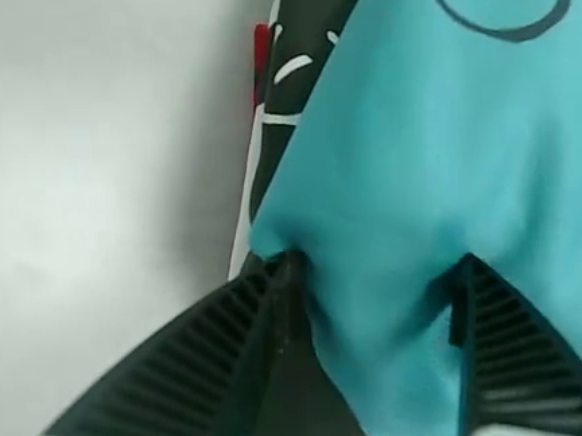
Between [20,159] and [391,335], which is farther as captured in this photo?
[20,159]

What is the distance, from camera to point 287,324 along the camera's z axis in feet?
0.415

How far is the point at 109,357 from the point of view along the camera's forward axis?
208mm

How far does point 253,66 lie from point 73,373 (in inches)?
4.59

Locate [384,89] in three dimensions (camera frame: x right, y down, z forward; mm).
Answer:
(19, -26, 122)

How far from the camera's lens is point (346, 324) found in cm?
13.3

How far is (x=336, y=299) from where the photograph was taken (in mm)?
132

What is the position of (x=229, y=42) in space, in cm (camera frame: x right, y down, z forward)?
(-1.8, -5.3, 18.3)

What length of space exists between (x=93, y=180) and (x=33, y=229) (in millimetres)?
25

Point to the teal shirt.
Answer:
(542, 133)

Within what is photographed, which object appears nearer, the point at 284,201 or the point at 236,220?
the point at 284,201

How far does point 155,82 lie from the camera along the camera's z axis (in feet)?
0.611

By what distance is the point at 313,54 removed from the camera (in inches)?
5.30

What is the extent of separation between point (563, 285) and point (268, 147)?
0.074m

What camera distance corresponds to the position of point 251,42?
0.183 metres

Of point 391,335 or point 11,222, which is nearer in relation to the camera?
point 391,335

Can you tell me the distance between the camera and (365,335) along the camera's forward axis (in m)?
0.133
